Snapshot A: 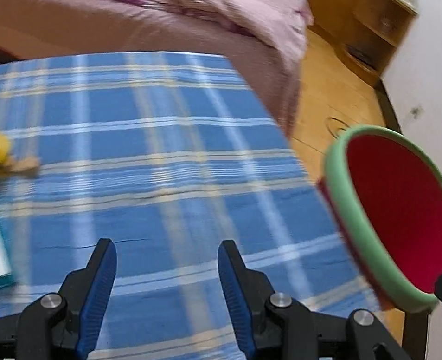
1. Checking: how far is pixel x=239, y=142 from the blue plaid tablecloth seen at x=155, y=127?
About 8.4cm.
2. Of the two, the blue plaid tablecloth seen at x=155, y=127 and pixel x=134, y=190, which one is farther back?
It would be the blue plaid tablecloth seen at x=155, y=127.
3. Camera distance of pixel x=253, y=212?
Roughly 23.6cm.
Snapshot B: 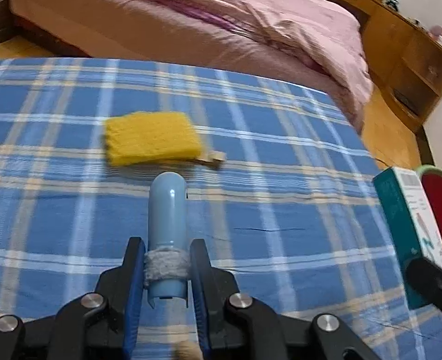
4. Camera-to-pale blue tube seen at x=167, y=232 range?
It's about 11.3cm away.
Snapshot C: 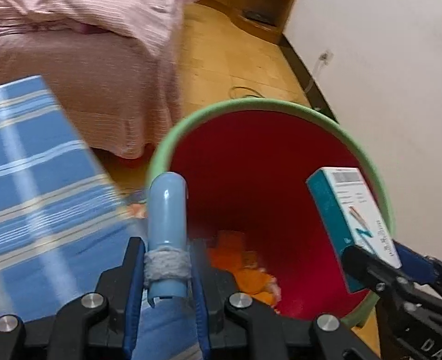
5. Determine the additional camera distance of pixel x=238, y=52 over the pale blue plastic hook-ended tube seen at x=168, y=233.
That's about 174.2cm.
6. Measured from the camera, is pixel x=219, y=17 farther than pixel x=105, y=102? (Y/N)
Y.
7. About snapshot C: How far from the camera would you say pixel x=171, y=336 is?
It's roughly 15.7cm from the lens.
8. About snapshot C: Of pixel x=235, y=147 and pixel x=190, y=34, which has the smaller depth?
Should be pixel x=235, y=147.
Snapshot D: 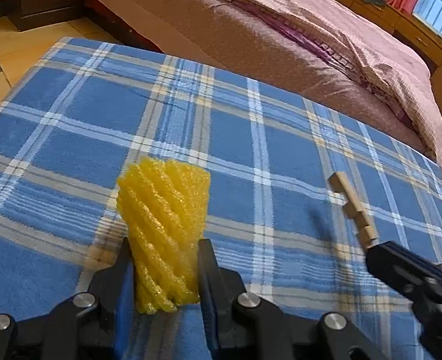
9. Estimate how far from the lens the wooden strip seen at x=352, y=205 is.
17.6cm, roughly.
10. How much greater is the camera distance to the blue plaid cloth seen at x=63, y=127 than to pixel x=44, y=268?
Close to 5.5cm.
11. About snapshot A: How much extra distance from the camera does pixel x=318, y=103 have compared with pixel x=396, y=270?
137.8cm, approximately.
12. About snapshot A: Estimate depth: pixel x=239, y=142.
I'd estimate 28.5cm.
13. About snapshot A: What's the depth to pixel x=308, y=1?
Close to 240.8cm.
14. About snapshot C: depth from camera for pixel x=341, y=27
It's roughly 132.9cm from the lens.
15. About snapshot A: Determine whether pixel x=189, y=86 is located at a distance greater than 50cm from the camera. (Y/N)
N.
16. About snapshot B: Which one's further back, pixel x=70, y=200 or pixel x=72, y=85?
Pixel x=72, y=85.
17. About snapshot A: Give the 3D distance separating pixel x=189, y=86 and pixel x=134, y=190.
About 16.2cm apart.
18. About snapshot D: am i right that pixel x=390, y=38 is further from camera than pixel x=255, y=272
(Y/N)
Y.
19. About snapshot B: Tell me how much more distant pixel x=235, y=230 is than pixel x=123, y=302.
The gap is 15.4cm.
